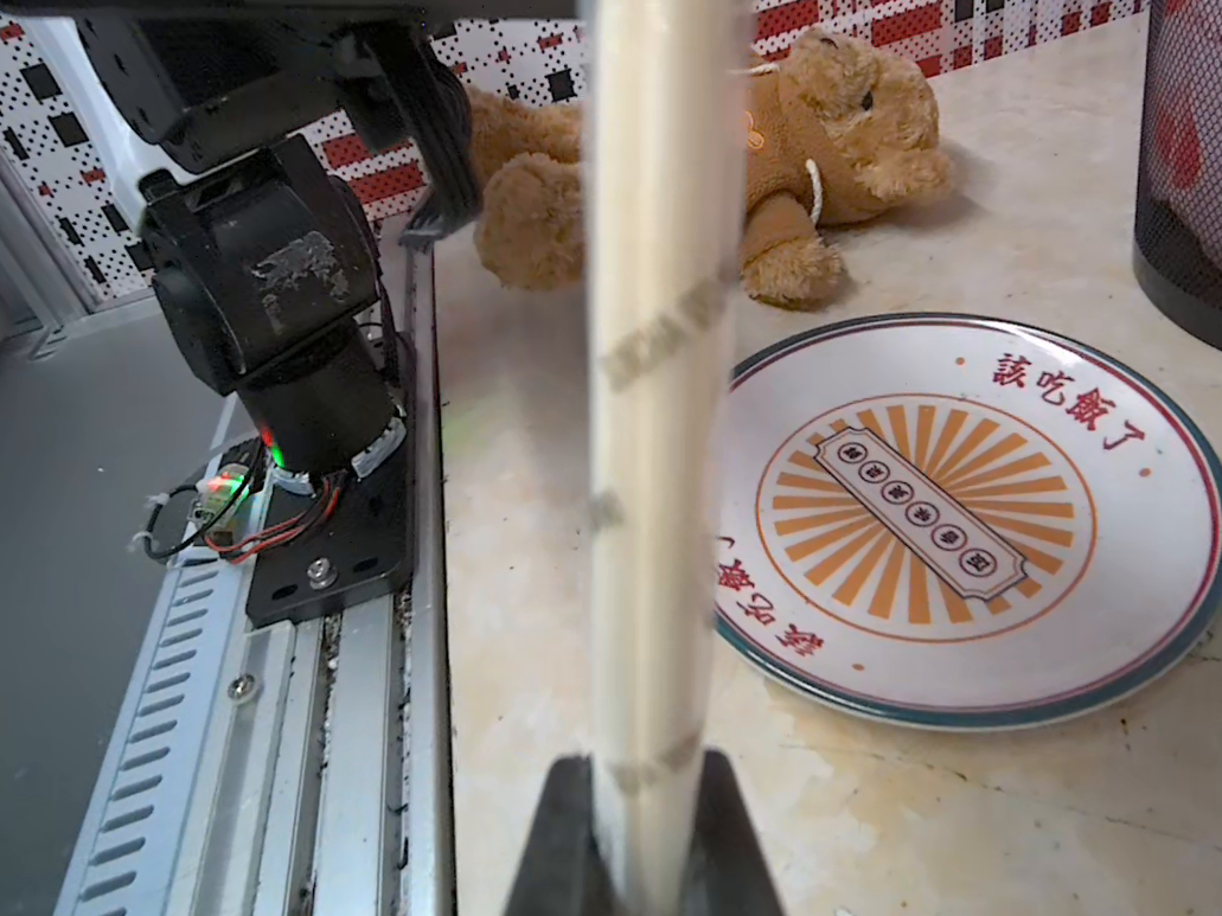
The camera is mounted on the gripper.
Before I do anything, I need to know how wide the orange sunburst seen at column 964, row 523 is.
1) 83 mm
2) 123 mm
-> 2
